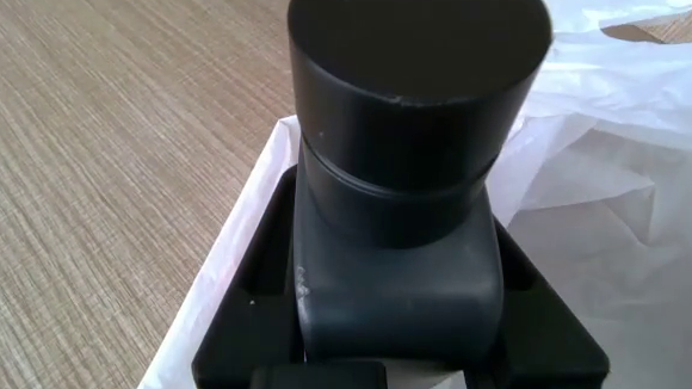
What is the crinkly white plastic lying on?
A wood-grain surface
quick check: the bag at <605, 221> or the spot at <414, 102> closer to cam? Answer in a sentence.
The spot at <414, 102> is closer to the camera.
how far is it the point at <92, 377> to the spot at <414, 102>
I need it in centimeters. Answer in a sentence.
I get 17.9 cm.
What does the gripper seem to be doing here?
Handling a plastic bag
If I'm looking through this camera, how far away is the point at <208, 90>? I need it in centimeters. Answer in a sentence.
It's 23.4 cm away.
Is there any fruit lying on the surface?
No, there isn't
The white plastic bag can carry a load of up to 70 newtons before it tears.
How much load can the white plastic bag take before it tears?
The white plastic bag can take up to 70 newtons before it tears.
